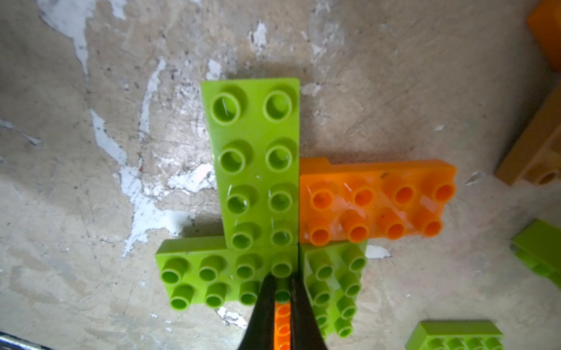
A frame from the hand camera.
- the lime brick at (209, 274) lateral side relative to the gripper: left
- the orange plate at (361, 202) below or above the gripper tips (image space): above
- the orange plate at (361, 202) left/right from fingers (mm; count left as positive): -32
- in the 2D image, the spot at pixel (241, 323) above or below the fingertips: below
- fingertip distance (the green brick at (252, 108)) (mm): 78
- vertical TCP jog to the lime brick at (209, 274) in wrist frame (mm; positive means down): -9
